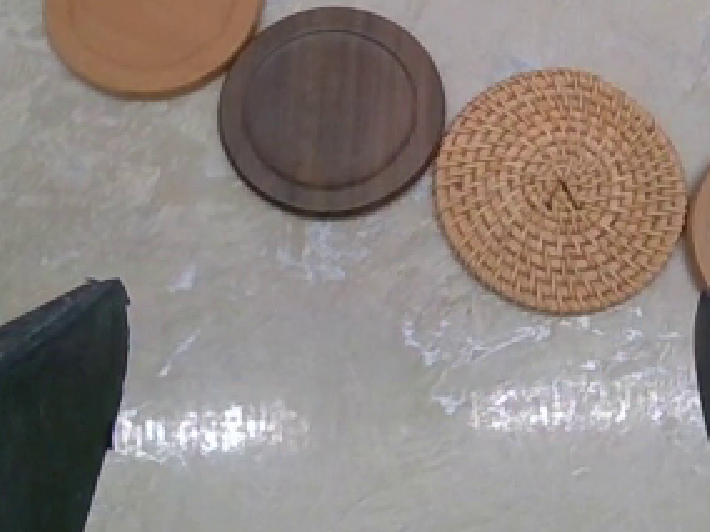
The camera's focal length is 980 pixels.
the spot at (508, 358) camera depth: 14.3 inches
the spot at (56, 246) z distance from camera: 15.2 inches
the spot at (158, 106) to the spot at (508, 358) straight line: 6.8 inches
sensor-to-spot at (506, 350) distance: 14.3 inches
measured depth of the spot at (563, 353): 14.3 inches
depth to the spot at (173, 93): 15.6 inches
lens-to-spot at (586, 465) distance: 13.9 inches
